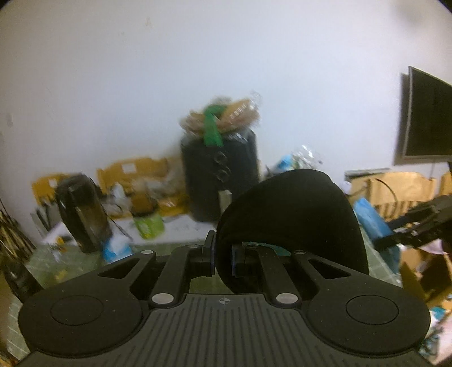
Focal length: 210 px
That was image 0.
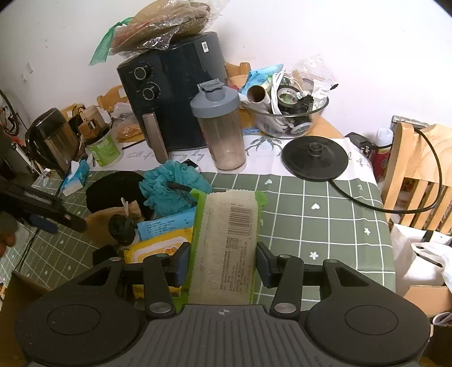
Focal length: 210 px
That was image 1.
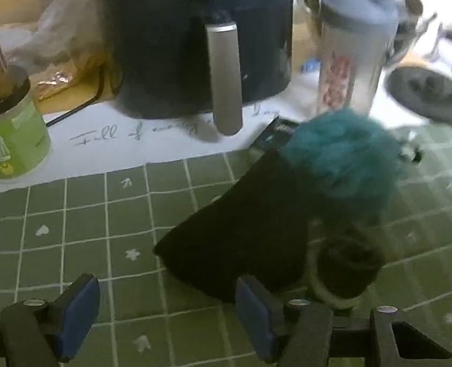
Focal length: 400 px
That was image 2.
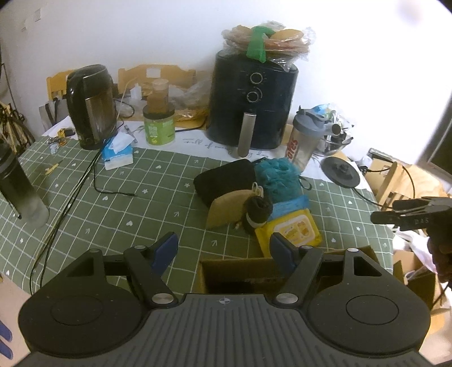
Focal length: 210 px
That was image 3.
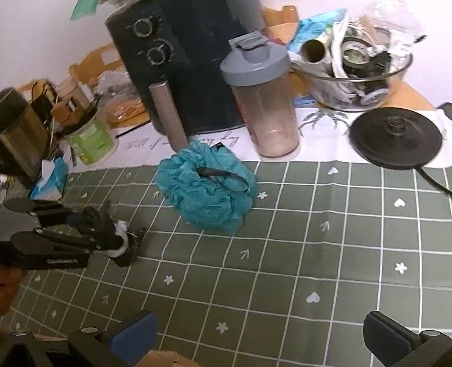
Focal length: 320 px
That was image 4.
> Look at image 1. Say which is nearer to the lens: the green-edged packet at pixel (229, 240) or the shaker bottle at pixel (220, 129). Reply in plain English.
The green-edged packet is the nearer one.
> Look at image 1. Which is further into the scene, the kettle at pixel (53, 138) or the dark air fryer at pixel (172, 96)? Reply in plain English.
My answer is the kettle.
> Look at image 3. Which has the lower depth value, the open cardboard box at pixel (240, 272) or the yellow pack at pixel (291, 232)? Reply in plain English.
The open cardboard box is closest.
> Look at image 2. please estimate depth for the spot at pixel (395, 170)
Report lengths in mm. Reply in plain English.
I'd say 334 mm.
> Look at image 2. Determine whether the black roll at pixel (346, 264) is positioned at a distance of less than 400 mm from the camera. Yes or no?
yes
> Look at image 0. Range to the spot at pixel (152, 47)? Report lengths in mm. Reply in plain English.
It's about 711 mm away.
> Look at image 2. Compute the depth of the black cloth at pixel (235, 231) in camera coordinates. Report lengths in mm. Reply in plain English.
Approximately 272 mm.
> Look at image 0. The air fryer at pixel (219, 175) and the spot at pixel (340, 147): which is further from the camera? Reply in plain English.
The spot at pixel (340, 147) is the more distant one.
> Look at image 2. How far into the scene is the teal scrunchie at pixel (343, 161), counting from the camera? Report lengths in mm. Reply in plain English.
324 mm from the camera.
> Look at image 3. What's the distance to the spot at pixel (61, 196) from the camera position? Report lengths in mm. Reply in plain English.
That's 423 mm.
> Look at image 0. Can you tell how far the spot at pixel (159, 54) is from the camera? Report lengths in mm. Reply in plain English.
About 728 mm from the camera.
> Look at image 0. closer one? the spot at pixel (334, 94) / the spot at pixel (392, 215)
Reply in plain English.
It looks like the spot at pixel (392, 215) is nearer.
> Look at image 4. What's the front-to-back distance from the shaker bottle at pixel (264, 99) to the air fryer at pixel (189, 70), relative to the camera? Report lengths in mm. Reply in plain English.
Around 85 mm, I think.
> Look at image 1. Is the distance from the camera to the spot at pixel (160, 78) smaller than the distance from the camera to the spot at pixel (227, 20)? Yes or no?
yes
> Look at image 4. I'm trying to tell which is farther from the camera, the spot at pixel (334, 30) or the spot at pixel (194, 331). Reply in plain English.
Probably the spot at pixel (334, 30).
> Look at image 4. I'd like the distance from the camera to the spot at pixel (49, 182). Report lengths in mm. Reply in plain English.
Its depth is about 608 mm.
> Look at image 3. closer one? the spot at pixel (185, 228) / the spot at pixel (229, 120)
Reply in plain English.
The spot at pixel (185, 228) is in front.
